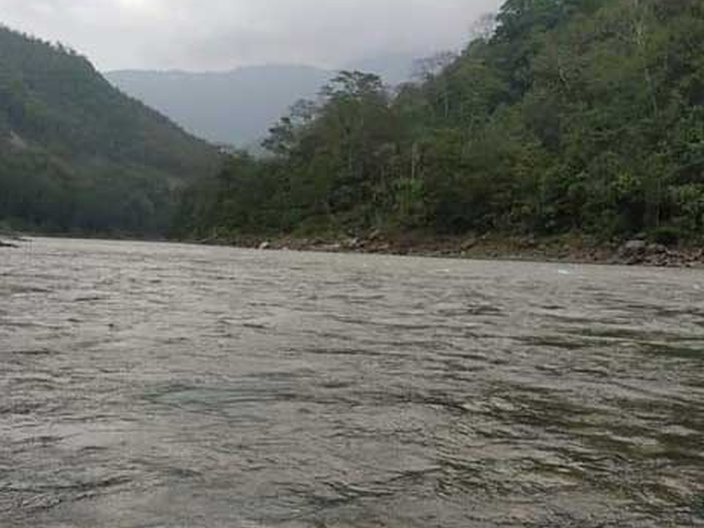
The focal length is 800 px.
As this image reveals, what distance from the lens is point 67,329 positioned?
727 cm

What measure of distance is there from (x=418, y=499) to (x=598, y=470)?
100 cm

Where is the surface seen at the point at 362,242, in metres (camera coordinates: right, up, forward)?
(0.82, 1.79, 68.60)

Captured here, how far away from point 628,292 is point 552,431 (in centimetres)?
1429

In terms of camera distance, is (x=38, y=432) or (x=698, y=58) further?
(x=698, y=58)

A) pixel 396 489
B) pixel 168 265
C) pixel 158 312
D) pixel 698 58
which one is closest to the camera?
pixel 396 489

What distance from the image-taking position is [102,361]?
19.1 ft

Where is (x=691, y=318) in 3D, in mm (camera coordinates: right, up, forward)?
(4776, -783, 11692)

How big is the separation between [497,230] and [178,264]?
1667 inches

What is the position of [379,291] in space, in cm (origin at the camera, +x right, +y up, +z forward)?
(51, -53, 1546)

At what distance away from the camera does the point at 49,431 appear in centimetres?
386

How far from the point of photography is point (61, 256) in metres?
24.5

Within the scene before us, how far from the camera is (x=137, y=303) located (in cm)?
1015

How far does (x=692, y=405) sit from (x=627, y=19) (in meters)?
82.2

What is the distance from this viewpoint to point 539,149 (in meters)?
66.4

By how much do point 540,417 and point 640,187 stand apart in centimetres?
5164

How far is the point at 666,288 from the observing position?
20.4 metres

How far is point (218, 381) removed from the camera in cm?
539

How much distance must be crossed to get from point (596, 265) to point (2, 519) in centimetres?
4190

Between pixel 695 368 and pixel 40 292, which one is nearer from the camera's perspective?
pixel 695 368

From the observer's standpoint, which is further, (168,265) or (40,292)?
(168,265)

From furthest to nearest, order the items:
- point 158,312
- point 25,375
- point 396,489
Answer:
point 158,312 > point 25,375 > point 396,489

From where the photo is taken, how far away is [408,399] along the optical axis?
5157 millimetres
